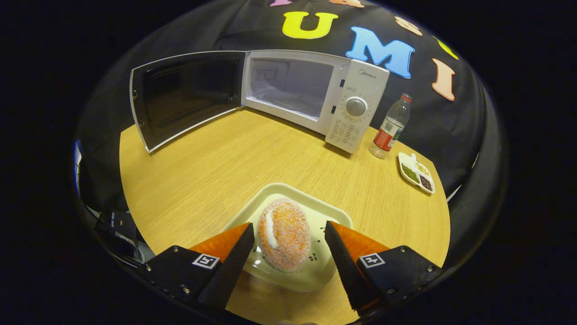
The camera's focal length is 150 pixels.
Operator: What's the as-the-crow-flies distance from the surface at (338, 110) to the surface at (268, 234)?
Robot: Approx. 28.5 cm
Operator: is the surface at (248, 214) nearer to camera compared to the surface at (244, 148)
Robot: Yes
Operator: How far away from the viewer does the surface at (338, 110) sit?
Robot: Approx. 27.3 cm
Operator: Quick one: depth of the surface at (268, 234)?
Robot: Approx. 12.1 cm
